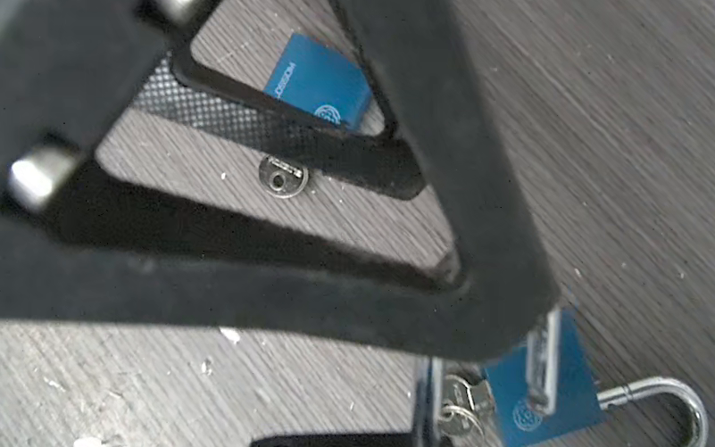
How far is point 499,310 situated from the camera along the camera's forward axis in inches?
3.46

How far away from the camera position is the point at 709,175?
23.0 cm

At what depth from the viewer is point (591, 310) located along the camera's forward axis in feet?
0.740

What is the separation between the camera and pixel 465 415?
0.220 metres

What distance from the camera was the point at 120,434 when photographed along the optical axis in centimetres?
22.6

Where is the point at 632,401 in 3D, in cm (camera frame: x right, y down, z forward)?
(9.8, 5.8, 22.2)

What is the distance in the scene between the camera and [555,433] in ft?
0.695

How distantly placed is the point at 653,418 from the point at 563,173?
86mm

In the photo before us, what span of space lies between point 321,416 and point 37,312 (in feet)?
0.555

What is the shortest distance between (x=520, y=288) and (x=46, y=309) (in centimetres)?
6.0

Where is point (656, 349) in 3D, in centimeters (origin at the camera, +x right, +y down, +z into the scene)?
(10.8, 4.1, 22.4)

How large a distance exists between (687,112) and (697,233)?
44 mm

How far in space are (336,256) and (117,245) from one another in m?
0.028

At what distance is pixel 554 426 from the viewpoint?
8.30 inches

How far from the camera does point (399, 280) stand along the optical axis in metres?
0.082

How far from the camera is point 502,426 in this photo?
8.21 inches

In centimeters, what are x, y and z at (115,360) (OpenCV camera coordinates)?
(-9.0, 4.6, 22.8)
